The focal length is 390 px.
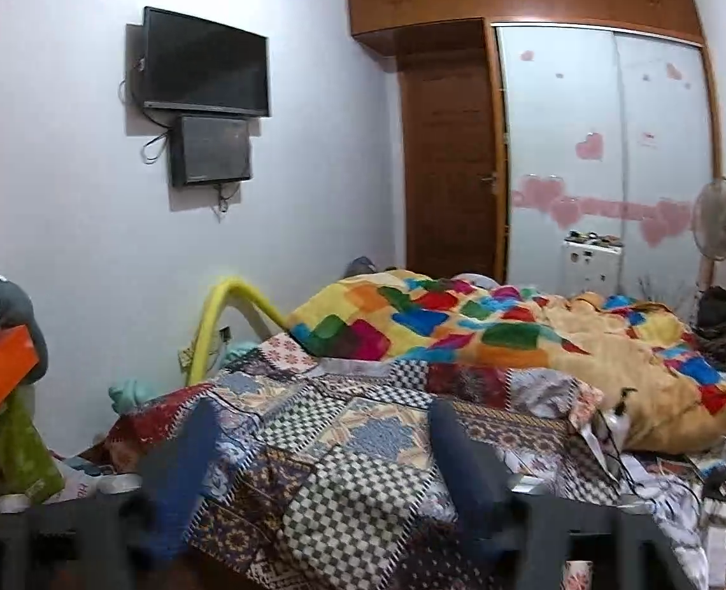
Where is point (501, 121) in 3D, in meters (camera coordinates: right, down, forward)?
(0.895, -1.087, 2.207)

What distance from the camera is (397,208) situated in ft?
11.02

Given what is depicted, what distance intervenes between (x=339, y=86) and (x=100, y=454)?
2515 millimetres

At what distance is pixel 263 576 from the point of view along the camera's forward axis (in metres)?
0.54

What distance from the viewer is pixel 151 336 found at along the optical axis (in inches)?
54.41

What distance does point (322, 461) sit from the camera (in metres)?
0.65

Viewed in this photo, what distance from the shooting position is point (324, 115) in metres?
2.28

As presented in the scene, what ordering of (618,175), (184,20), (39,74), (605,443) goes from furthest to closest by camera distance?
1. (618,175)
2. (184,20)
3. (39,74)
4. (605,443)

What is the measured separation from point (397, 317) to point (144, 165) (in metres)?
1.08

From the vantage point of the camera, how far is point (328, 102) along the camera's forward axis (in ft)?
7.57

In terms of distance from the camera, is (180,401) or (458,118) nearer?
(180,401)

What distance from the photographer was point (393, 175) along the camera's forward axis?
3283mm

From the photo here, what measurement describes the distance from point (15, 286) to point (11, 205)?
1.121 feet

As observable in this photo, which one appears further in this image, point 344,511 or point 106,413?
point 106,413

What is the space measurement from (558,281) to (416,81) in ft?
6.71

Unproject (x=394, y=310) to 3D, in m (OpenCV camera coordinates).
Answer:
(0.099, 0.047, 1.231)

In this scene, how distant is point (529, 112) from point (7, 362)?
268.5 centimetres

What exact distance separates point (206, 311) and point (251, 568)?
1218 millimetres

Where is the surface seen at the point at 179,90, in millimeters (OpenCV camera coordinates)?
(-675, -795, 1233)

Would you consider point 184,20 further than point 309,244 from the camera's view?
No

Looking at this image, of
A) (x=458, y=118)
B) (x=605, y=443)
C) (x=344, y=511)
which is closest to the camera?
(x=344, y=511)

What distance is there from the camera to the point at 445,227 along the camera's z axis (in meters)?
3.21

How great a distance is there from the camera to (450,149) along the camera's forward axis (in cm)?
300.2
